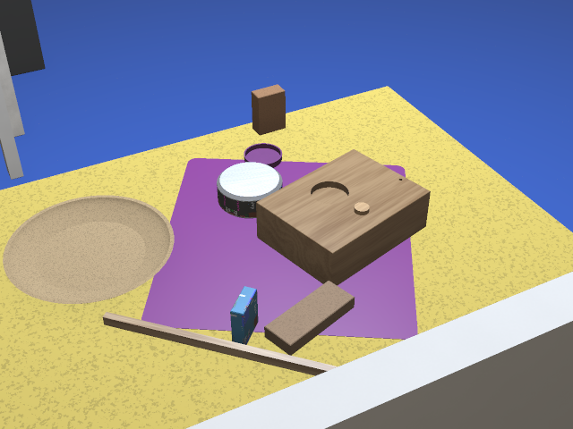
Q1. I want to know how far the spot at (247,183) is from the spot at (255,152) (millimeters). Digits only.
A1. 126

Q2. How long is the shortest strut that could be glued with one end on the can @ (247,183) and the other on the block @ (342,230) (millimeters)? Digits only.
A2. 21

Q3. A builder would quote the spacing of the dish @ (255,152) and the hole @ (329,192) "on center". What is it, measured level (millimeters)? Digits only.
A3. 177

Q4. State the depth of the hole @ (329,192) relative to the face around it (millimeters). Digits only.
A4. 9

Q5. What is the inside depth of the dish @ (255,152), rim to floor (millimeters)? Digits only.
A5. 7

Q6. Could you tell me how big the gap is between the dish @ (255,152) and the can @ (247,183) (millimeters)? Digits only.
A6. 29

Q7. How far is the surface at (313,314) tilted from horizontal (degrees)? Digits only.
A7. 0

